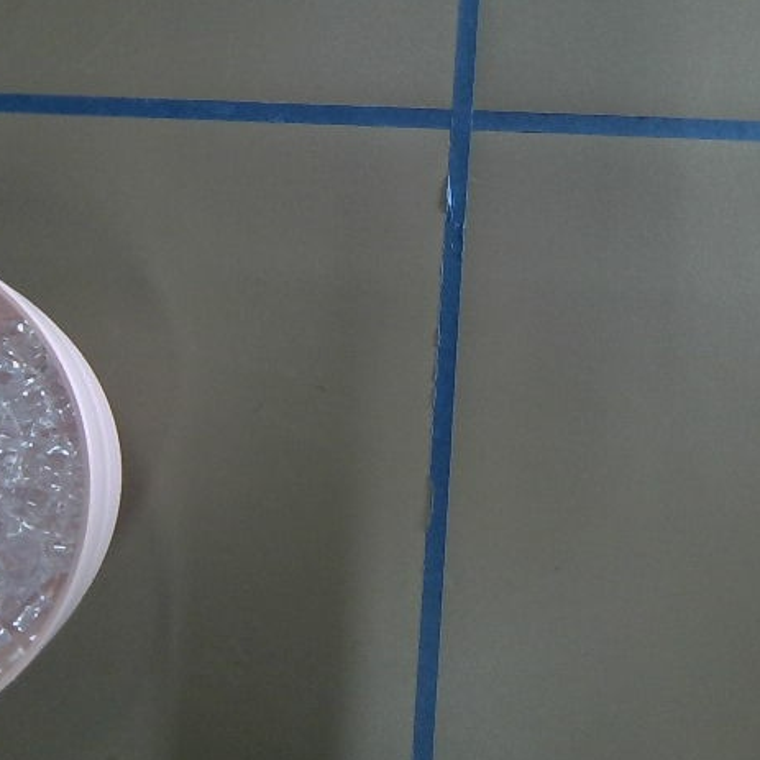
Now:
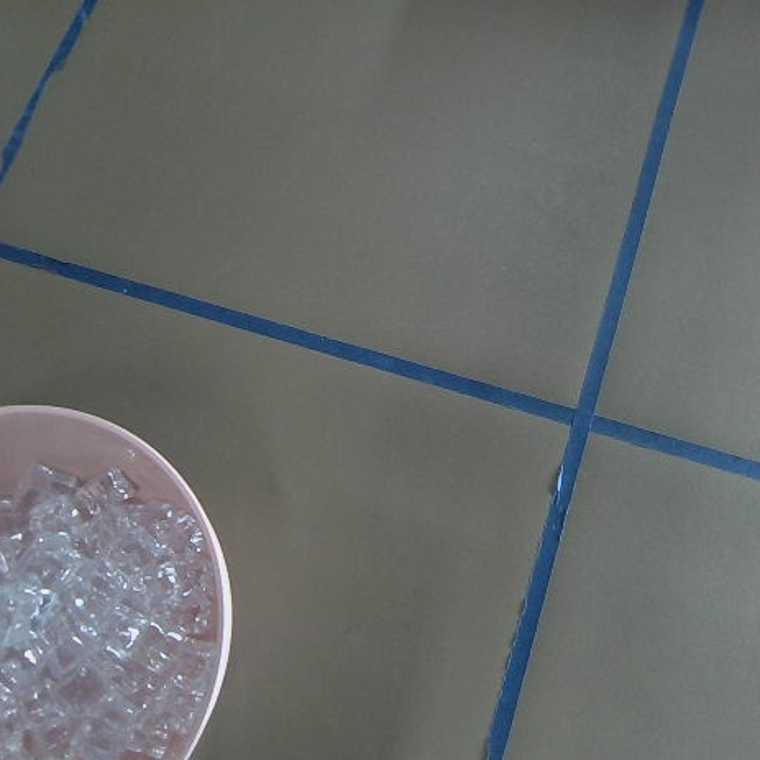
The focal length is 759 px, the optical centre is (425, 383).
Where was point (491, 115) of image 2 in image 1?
out of view
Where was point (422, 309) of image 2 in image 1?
[251, 37]
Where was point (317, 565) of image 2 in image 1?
[209, 350]
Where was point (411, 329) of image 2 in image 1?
[244, 64]
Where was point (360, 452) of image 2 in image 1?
[223, 218]
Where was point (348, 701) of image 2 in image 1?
[277, 477]
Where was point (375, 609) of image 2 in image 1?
[281, 379]
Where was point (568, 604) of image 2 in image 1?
[485, 323]
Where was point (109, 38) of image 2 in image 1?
out of view
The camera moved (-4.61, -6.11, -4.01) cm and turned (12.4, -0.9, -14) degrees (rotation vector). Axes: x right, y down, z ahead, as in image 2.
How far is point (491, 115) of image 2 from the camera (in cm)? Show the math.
Same point in image 1: out of view, so can't triangulate
Depth ≈ 49.7 cm
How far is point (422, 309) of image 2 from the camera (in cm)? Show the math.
Same point in image 1: (251, 37)
Lens distortion: small
Corrected for the turn = (251, 37) rotated by (-12.4, 0.9, 14) degrees = (339, 192)
Shift in y = 192 - 309 = -117 px
Pixels from centre = 192 - 383 = -191 px
Depth = (focal length * move down - pixels from centre * move ahead) / shift = (759 * (-6.11) - (-191) * (-4.01)) / (-117) = (-4637.49 - 765.91) / (-117) = -5403.4 / (-117) = 46.2 cm
